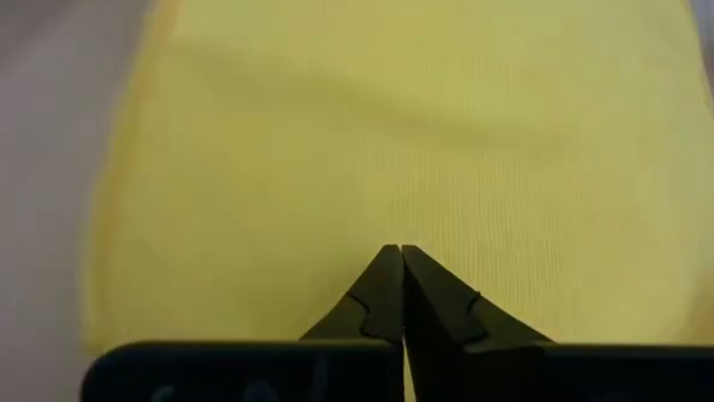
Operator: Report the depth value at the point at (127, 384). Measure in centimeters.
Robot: 3.5 cm.
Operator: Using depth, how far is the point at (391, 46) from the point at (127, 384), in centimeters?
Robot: 13.9 cm.
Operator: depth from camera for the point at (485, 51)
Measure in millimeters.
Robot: 162 mm.
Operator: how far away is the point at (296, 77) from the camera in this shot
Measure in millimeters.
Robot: 133 mm.
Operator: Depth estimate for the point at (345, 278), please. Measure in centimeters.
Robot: 12.6 cm.
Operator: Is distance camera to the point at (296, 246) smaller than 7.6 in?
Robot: Yes.
